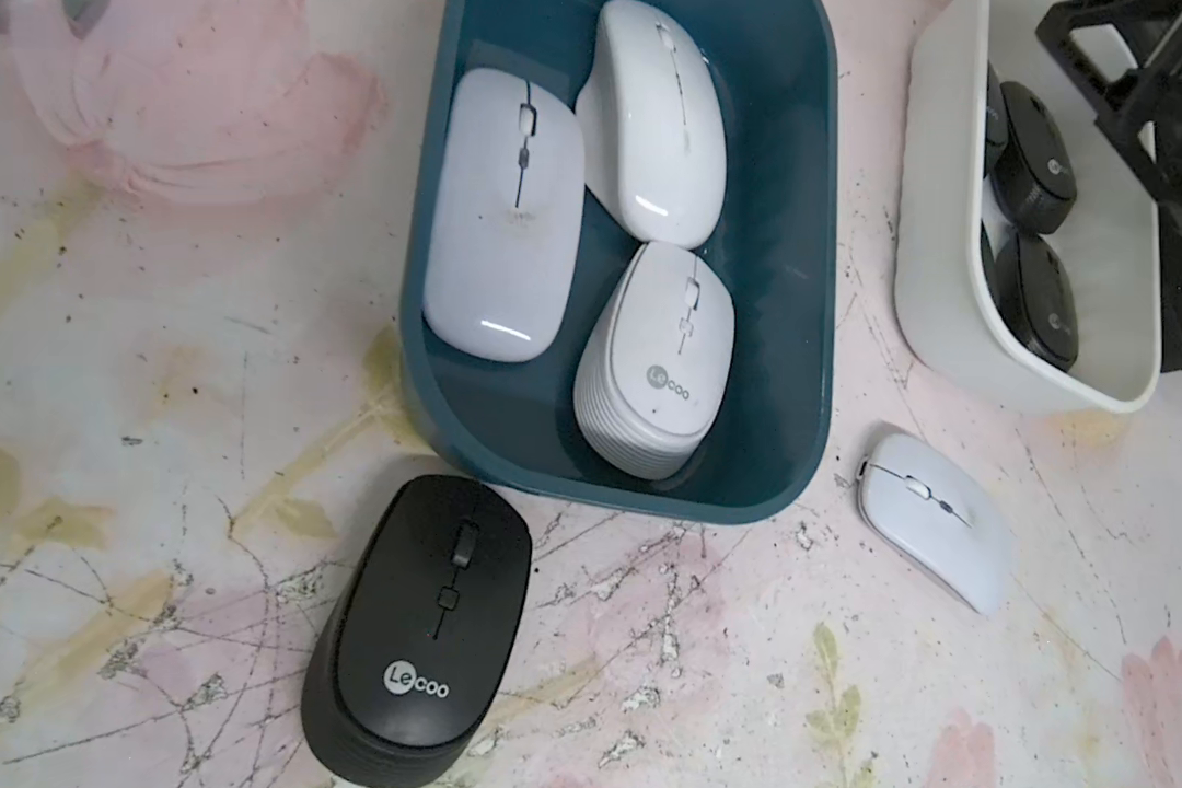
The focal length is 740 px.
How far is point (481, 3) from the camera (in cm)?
31.3
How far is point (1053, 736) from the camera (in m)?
0.426
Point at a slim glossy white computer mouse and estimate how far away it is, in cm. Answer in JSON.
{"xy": [930, 509], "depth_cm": 37.1}
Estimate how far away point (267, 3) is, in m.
0.273
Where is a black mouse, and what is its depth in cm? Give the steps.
Position in the image: (405, 673)
Opposite edges: (343, 596), (502, 676)
Span in pixels = √((502 - 343)² + (676 - 596)²) = 178 px
Actual span ≈ 5.7 cm
Distance from the camera = focal length · actual span / span in pixels = 740 · 5.7 / 178 = 23.7 cm
